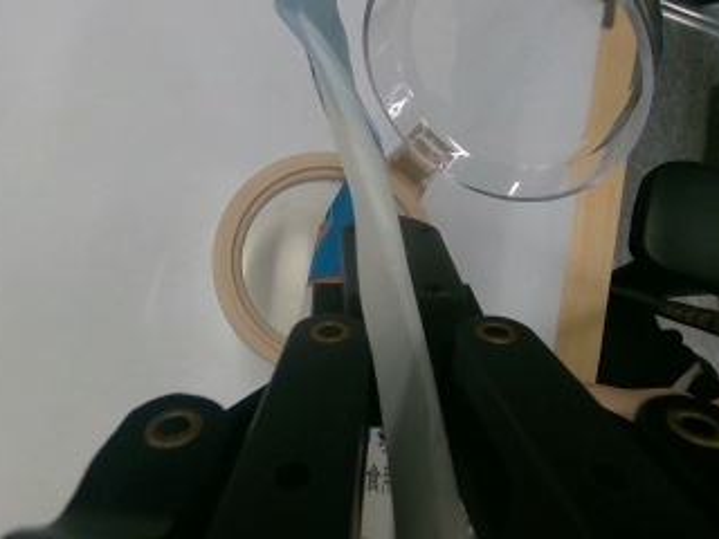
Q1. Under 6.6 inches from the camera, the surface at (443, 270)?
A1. yes

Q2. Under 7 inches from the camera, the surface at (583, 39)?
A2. no

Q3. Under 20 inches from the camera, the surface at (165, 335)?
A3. yes

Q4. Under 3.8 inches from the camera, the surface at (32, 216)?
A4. no

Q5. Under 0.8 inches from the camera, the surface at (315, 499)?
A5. no

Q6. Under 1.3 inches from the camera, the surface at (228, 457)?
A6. no

